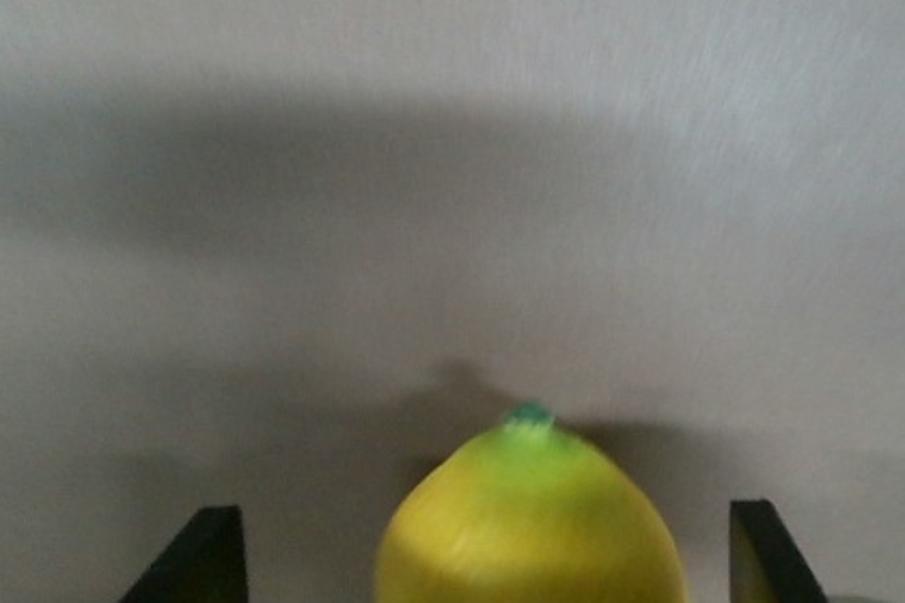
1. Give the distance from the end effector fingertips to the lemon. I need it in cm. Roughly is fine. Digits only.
3
